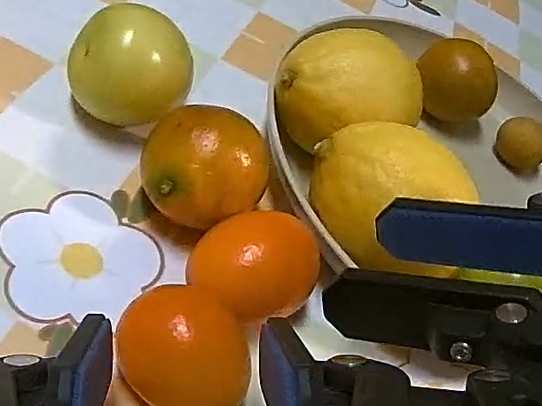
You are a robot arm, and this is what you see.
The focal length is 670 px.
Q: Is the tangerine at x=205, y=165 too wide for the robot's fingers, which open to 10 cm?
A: no
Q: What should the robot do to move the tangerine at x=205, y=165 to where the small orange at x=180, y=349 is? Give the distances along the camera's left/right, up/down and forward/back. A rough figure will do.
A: 1 cm left / 5 cm down / 4 cm back
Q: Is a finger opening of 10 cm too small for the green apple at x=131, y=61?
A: no
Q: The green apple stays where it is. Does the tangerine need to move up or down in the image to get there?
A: up
